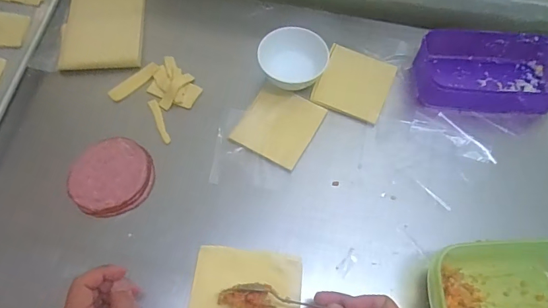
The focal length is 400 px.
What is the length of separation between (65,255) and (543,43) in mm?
750

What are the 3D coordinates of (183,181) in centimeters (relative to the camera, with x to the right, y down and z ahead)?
(-11.9, 3.6, 53.0)

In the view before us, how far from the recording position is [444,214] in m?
0.528

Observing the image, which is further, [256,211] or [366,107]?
[366,107]

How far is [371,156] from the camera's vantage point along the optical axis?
0.557 meters

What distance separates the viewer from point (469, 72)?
634 millimetres

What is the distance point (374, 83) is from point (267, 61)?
0.166 m

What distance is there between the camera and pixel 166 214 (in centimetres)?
51.3

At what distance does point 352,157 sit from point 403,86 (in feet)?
0.482

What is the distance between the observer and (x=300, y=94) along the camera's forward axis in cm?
59.5

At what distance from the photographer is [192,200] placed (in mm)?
518

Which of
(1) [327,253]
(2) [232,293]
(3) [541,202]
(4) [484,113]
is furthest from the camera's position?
(4) [484,113]

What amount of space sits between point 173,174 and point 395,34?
0.413 m

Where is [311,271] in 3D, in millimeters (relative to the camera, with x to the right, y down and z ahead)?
(45, 142, 491)

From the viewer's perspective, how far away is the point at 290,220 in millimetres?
516

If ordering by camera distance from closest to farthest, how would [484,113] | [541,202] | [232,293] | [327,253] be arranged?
[232,293] → [327,253] → [541,202] → [484,113]

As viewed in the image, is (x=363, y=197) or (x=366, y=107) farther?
(x=366, y=107)

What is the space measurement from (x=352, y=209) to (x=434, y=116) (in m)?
0.186

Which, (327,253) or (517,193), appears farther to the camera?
(517,193)

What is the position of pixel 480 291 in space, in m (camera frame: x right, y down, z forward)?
(0.246, 0.164, 0.480)

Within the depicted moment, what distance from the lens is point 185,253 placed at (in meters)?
0.493

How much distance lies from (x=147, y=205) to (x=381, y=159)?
31.9 cm

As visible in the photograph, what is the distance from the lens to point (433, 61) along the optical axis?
2.065 feet
